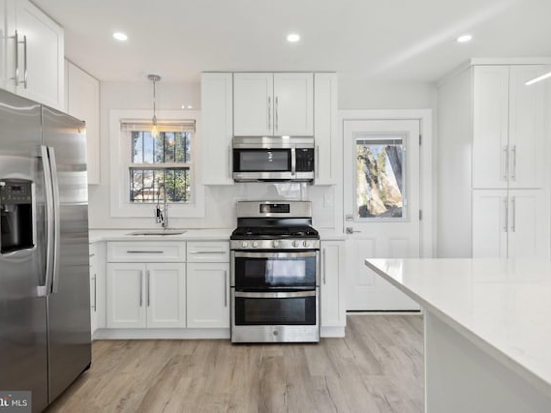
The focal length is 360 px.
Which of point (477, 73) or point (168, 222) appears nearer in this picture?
point (477, 73)

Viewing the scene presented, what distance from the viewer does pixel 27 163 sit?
5.95 ft

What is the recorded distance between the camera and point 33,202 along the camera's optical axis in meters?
1.84

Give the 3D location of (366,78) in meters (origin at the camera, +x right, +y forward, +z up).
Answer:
(0.92, 3.67, 1.29)

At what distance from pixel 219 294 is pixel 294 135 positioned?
157 cm

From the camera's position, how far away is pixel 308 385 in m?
2.37

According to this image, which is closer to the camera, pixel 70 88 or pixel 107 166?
pixel 70 88

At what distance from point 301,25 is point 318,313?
2.24 meters

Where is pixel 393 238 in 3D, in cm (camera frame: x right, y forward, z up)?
(124, 382, -34)

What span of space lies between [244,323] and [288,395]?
89 centimetres

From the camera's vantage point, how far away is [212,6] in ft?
7.38

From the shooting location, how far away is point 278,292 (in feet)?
9.96

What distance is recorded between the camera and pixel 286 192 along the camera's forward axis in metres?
3.72

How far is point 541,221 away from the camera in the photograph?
3158 millimetres

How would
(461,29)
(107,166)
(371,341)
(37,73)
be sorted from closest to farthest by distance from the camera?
(37,73) → (461,29) → (371,341) → (107,166)

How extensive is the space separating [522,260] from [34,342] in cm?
248

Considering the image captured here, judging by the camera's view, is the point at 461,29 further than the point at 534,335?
Yes

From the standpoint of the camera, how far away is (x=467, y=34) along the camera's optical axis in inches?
105

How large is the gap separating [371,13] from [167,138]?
2.35 metres

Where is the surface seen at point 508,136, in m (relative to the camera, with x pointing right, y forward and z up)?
(2.01, 3.14, 0.60)

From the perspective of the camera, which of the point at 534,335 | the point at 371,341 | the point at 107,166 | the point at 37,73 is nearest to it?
the point at 534,335

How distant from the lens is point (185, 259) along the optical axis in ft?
10.3

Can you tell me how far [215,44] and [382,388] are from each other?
273 centimetres
